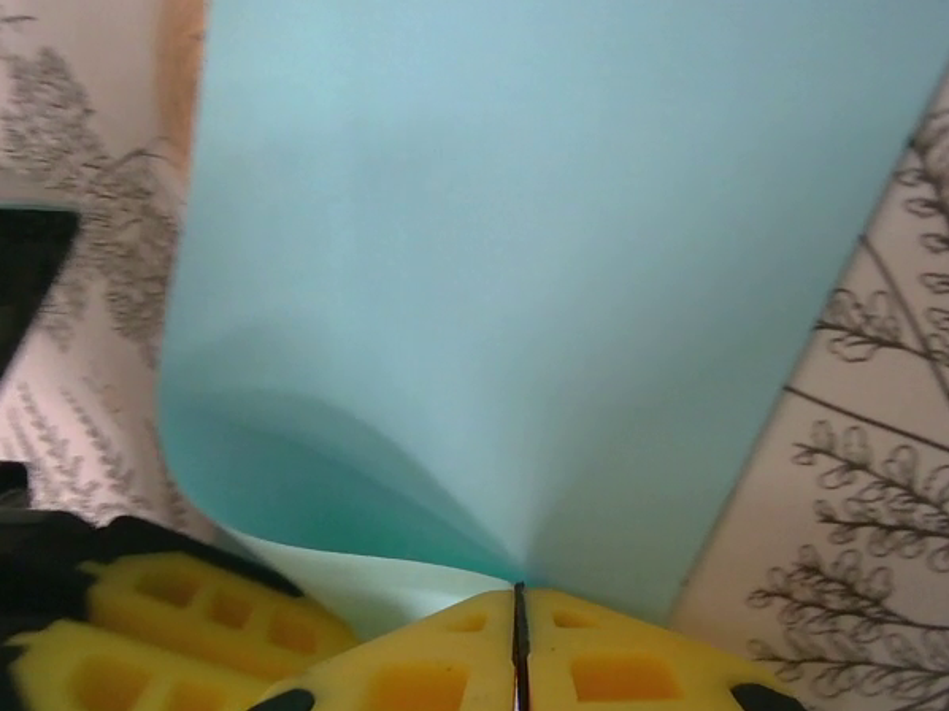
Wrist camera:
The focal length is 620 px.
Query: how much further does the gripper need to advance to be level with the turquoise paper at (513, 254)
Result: About 1.1 cm.
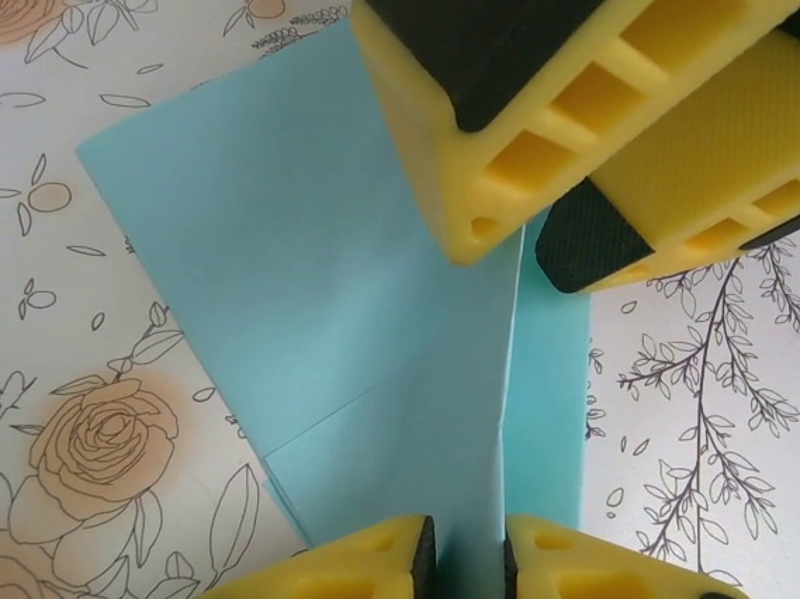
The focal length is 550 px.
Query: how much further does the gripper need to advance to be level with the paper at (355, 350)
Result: About 4.2 cm.
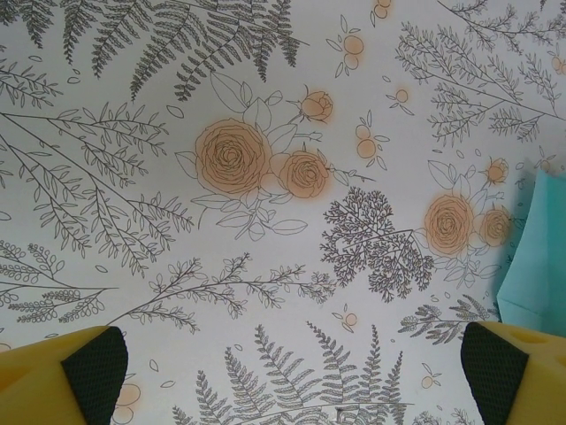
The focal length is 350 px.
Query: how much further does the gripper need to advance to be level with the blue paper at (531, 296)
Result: About 13.0 cm.
